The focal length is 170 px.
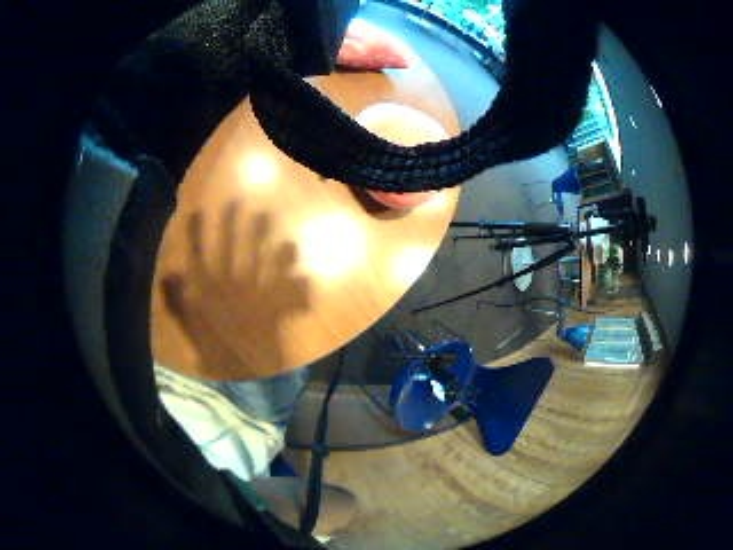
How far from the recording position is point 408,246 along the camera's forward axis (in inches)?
9.23

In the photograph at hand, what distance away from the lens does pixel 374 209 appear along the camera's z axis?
222 millimetres

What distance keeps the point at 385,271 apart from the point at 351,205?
0.097 metres

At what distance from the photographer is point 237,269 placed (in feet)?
0.579

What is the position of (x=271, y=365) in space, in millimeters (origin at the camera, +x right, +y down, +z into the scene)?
(-128, 128, 179)

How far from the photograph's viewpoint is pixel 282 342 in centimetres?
18.5

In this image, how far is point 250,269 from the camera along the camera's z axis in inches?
7.14

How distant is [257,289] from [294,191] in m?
0.130

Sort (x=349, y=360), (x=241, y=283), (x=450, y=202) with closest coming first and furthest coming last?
(x=241, y=283), (x=450, y=202), (x=349, y=360)

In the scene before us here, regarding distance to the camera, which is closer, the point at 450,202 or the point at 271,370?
the point at 271,370

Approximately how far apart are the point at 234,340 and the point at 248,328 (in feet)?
0.092

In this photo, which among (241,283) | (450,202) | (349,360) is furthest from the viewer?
(349,360)

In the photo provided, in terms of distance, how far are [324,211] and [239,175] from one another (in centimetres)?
13.4

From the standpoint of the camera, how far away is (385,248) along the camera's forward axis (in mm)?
224

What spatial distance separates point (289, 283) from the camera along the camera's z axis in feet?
0.631

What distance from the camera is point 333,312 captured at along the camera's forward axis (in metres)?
0.205

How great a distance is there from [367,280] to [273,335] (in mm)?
136

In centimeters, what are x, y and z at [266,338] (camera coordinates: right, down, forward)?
(-12.9, 9.0, 18.1)

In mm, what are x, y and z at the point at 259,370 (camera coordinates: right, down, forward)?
(-145, 136, 175)

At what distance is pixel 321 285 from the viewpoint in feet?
0.665

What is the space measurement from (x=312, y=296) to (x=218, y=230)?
152mm

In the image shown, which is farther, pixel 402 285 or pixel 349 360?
pixel 349 360

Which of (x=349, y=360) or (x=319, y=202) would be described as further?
(x=349, y=360)
